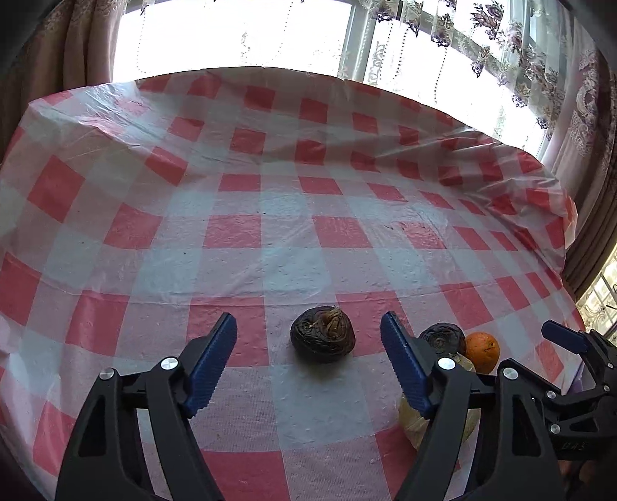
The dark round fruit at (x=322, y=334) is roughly 3.9 cm across.
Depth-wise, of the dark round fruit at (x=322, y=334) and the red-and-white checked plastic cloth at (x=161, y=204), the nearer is the dark round fruit.
